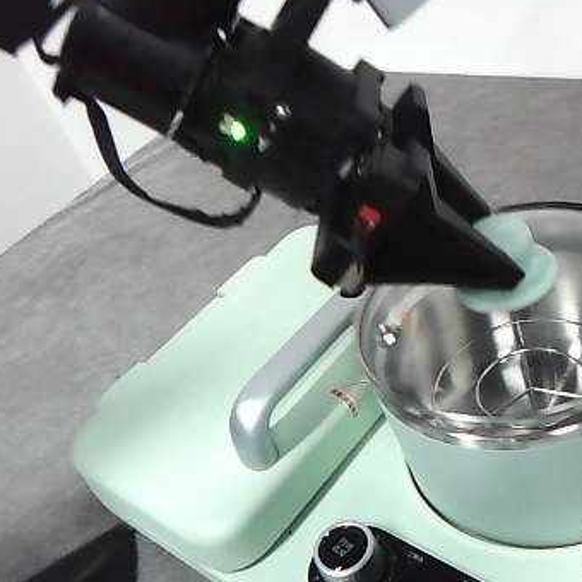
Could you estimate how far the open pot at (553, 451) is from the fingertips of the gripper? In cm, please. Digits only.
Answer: 22.5
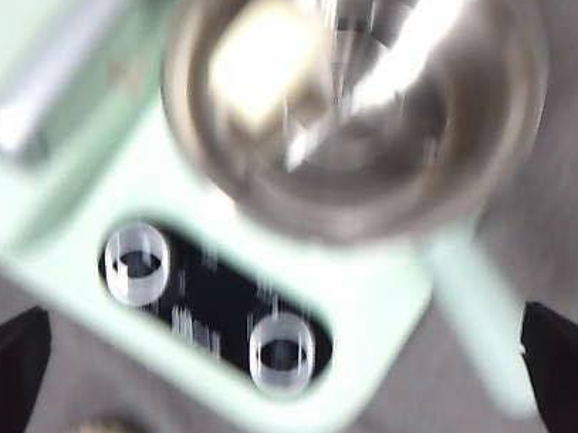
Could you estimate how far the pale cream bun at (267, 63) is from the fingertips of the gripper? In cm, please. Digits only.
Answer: 17.3
